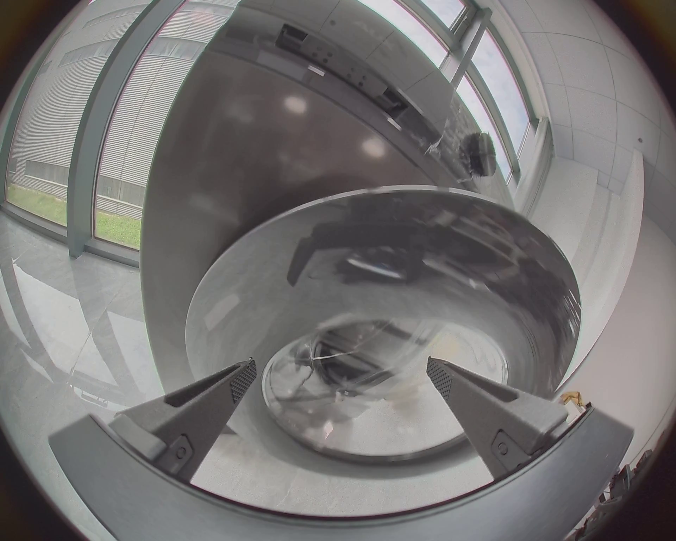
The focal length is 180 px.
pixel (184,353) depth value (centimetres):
17.4
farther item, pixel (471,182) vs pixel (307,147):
pixel (471,182)
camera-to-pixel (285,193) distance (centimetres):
13.8
